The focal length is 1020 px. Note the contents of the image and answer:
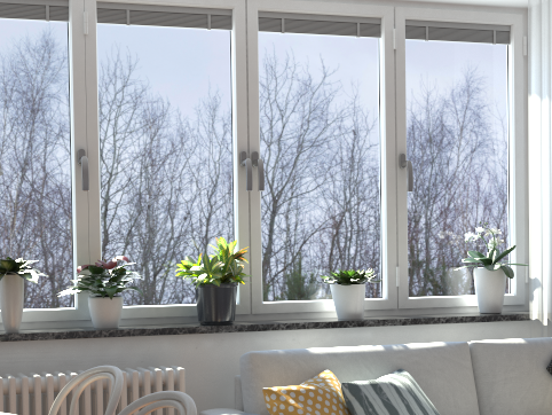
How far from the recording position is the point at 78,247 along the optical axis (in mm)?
4374

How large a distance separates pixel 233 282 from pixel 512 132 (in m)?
1.76

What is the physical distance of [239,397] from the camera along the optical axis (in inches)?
164

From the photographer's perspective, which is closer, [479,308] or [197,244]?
[197,244]

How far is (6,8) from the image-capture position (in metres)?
4.34

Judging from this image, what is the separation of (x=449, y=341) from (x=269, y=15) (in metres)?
1.73

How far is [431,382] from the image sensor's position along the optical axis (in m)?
4.32

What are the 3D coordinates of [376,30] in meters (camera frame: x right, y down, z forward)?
(0.47, -0.84, 5.03)

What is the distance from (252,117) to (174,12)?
23.2 inches

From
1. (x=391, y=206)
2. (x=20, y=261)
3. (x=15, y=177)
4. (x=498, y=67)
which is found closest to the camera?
(x=20, y=261)

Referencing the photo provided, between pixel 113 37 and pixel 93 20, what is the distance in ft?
0.41

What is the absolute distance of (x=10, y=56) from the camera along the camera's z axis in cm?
435

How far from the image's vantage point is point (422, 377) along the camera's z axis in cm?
431

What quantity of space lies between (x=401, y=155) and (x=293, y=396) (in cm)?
162

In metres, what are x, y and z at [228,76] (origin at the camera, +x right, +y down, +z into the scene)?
(-0.22, -0.60, 4.73)

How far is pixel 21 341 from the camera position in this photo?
4.01 metres

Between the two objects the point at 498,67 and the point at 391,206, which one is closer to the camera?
the point at 391,206

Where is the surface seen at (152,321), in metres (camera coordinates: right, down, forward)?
(-0.55, 0.51, 4.50)

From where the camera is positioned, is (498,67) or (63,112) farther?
(498,67)

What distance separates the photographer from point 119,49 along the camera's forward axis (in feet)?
14.9

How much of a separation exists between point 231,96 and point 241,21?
342mm

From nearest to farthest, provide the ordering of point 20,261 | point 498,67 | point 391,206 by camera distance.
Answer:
point 20,261 < point 391,206 < point 498,67

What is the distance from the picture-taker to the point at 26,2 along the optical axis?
4367mm
